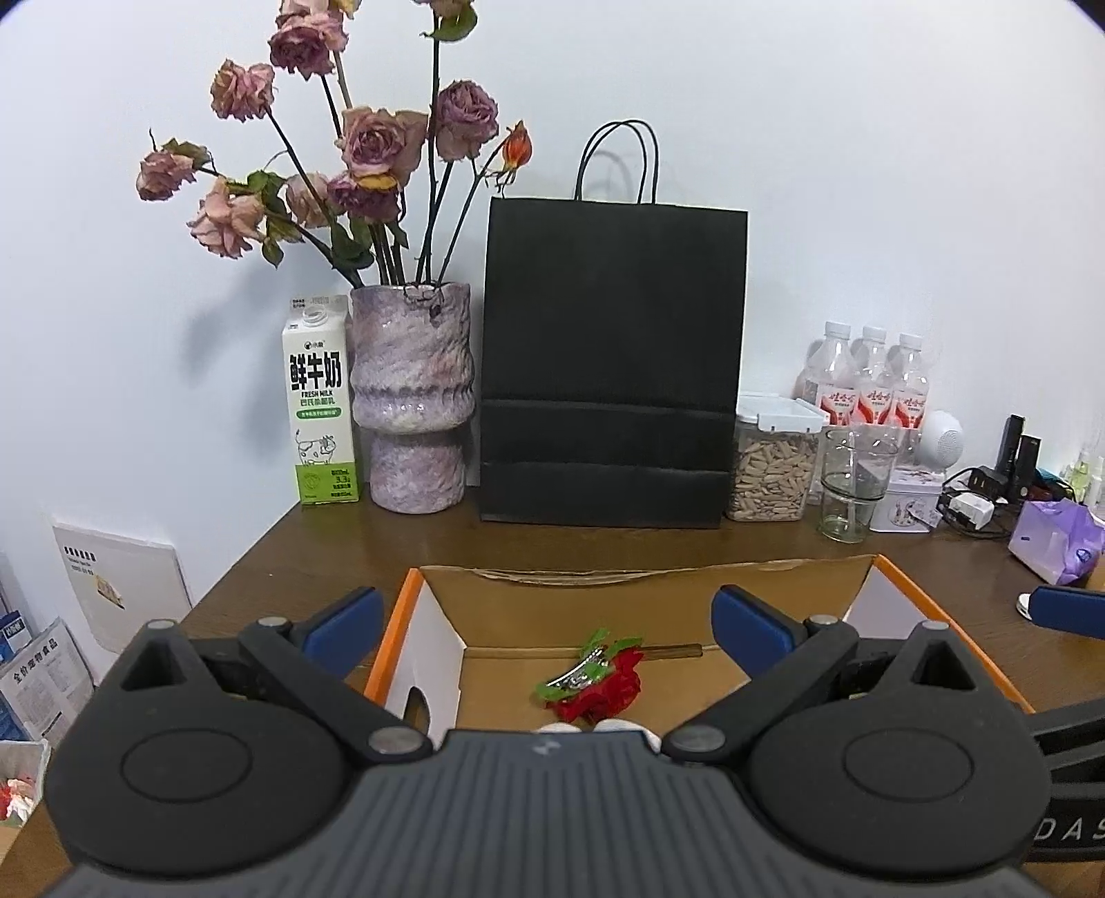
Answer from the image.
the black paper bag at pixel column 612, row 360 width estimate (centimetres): 25
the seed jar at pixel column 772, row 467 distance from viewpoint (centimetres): 51
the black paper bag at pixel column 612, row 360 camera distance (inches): 19
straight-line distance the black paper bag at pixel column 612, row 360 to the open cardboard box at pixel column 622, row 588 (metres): 0.24
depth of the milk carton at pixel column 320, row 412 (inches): 21
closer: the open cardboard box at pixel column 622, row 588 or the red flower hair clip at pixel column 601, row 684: red flower hair clip
